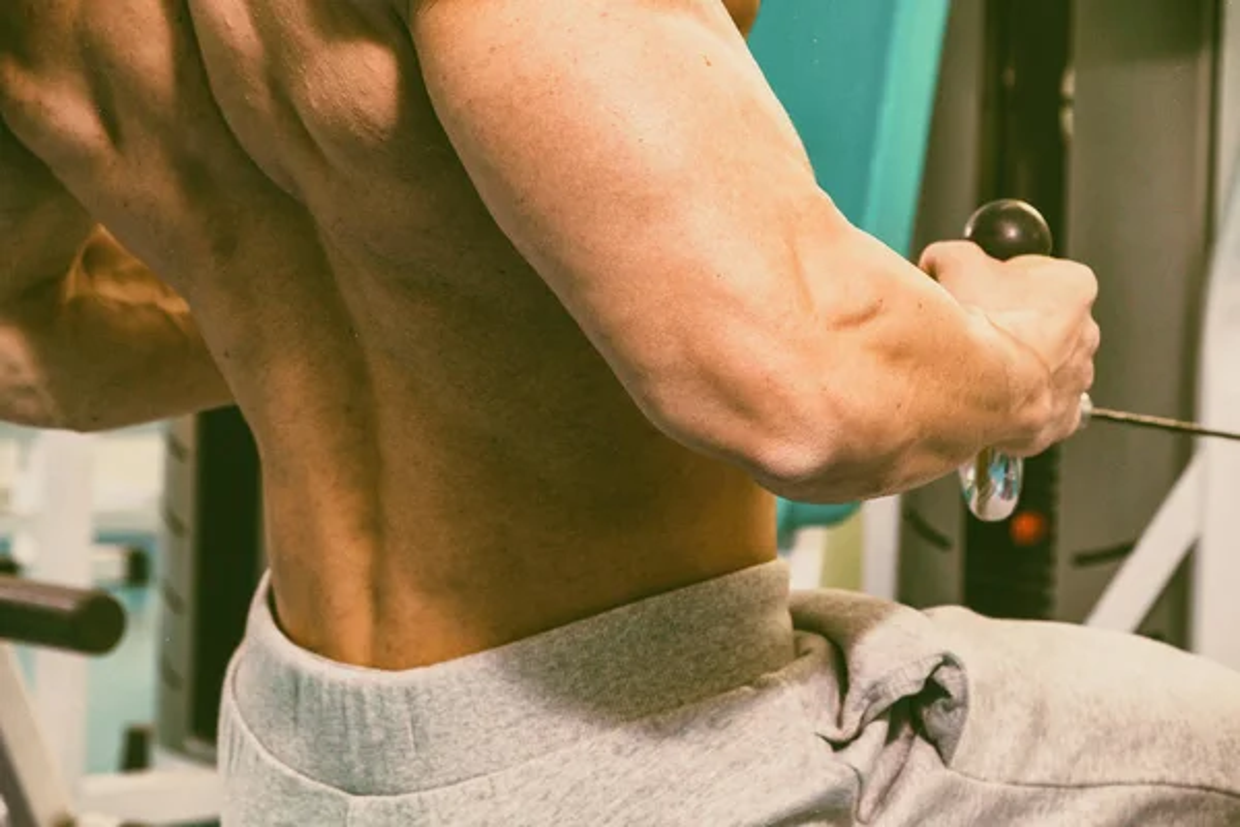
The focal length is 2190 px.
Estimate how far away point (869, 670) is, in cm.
108.5
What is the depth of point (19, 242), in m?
1.213
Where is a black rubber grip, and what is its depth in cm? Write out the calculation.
Pixel: (1009, 230)
Edge pixels: (966, 224), (1052, 238)
Size in the image = sqrt((1052 - 966)**2 + (238 - 224)**2) = 87 px
Actual size ~ 4.5 cm
Distance = focal length * actual size / size in the image = 2190 * 4.5 / 87 = 113.3 cm
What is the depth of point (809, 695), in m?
1.075
